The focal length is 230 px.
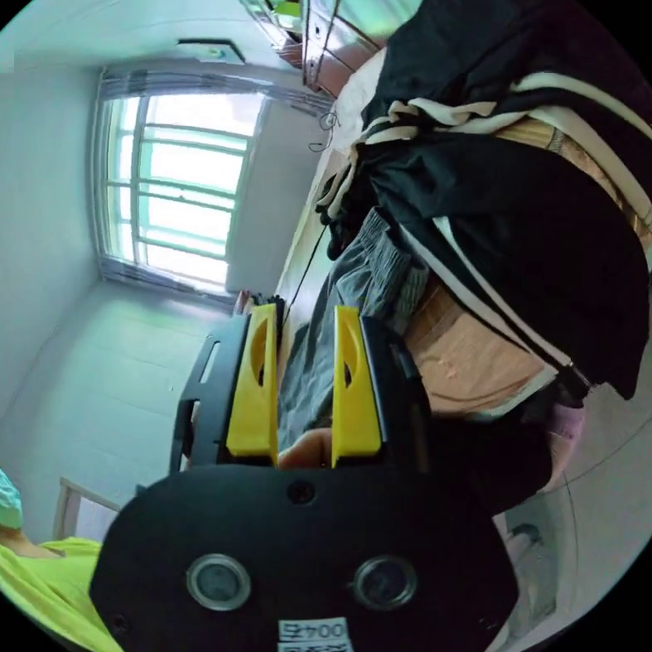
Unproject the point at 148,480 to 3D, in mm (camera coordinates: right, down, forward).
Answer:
(-1706, 1551, 1583)

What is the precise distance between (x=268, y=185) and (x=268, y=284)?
4.438ft

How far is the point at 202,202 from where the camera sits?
2.378 m

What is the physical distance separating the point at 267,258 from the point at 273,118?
172.1 cm

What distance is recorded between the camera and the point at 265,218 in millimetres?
2555

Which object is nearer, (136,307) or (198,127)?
(198,127)

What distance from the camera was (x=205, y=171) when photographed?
2.121m

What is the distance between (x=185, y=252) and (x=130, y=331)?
53.62 inches

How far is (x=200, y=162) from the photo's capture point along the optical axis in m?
2.044

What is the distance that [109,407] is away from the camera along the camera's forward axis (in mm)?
1806

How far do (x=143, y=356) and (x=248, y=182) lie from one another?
2.484 metres

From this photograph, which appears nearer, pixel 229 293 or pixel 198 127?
pixel 198 127

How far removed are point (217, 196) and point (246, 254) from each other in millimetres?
842

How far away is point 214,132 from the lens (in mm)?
1814

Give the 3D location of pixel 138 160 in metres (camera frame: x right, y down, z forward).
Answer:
(-2.256, -2.019, 1.803)

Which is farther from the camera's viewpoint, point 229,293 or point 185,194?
point 229,293

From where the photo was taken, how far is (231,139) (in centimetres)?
191.9

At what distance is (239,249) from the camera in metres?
2.815

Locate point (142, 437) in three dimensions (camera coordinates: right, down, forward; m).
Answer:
(-1.909, 1.200, 1.823)

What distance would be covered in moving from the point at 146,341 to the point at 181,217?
1714 mm

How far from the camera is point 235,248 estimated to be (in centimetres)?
280.4
